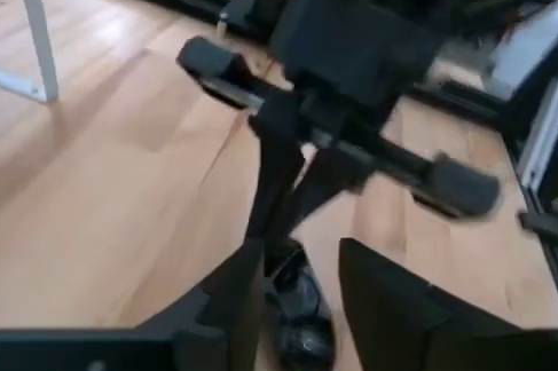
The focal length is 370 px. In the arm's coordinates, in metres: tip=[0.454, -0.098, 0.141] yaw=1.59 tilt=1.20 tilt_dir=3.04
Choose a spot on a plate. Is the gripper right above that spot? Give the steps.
Plate: at (299, 316)
Where the gripper would land: below the image
Gap right in the image ≈ 0.036 m
Gap up in the image ≈ 0.039 m
Image right, in the arm's axes = (cos(yaw), sin(yaw)) = (cos(1.59), sin(1.59)) = (-0.019, 1.000)
Image up, in the arm's axes = (-sin(yaw), cos(yaw)) = (-1.000, -0.019)
Move = gap right * image right + gap up * image up = 0.036 * (-0.019, 1.000) + 0.039 * (-1.000, -0.019) = (-0.040, 0.035) m
Goal = tip + move = (0.454, -0.098) + (-0.040, 0.035) = (0.414, -0.063) m
Length of the move = sqrt((-0.040)^2 + 0.035^2) = 0.053 m
Lined up (within 0.02 m)? 0.053 >= 0.02, so no
